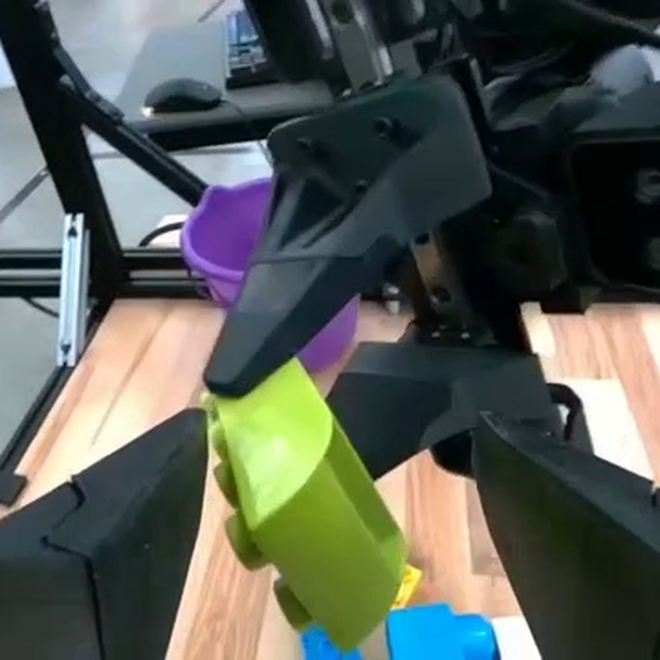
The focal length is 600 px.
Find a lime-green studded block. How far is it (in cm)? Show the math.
Pixel: (312, 525)
Edges: (233, 548), (365, 473)
Apparent span = sqrt((365 - 233)**2 + (548 - 473)**2) = 152 px
Real span ~ 2.5 cm
Distance = focal length * real span / apparent span = 600 * 2.5 / 152 = 9.9 cm
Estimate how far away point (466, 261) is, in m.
0.18
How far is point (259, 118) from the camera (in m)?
0.89
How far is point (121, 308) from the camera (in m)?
0.66
